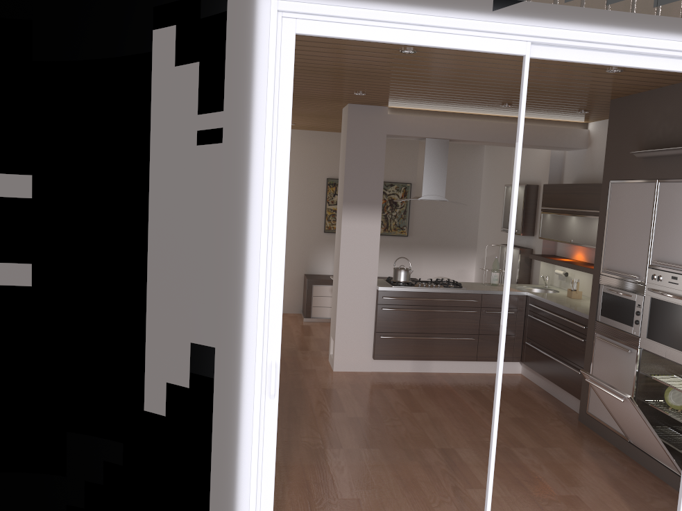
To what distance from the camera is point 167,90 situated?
2.51m

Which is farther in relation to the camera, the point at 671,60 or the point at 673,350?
the point at 673,350

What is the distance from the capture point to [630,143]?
4.71 m

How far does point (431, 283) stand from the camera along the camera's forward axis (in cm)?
664

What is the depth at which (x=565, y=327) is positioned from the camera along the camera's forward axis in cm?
562

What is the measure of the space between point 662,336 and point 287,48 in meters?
3.28

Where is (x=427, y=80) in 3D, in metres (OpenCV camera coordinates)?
(0.65, -1.31, 4.63)

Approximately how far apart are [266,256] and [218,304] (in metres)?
0.29

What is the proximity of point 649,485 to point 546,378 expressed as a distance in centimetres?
189

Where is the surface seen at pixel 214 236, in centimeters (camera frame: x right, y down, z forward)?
(-53, -8, 260)

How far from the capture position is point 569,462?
14.4ft

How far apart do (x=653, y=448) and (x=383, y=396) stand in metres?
2.25

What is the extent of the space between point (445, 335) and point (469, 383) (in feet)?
1.74

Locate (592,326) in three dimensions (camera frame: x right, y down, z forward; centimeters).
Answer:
(209, 59, 512)

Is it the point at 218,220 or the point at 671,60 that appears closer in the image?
the point at 218,220

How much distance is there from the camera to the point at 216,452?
8.88ft

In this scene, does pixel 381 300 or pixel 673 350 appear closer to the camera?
pixel 673 350

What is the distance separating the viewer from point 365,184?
6.15 metres

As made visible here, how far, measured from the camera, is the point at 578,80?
14.1 feet

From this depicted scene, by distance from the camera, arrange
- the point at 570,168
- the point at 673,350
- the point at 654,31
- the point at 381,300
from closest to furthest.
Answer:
the point at 654,31, the point at 673,350, the point at 381,300, the point at 570,168

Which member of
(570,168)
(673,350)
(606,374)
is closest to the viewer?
(673,350)

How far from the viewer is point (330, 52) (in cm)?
388

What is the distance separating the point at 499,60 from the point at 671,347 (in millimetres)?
2240
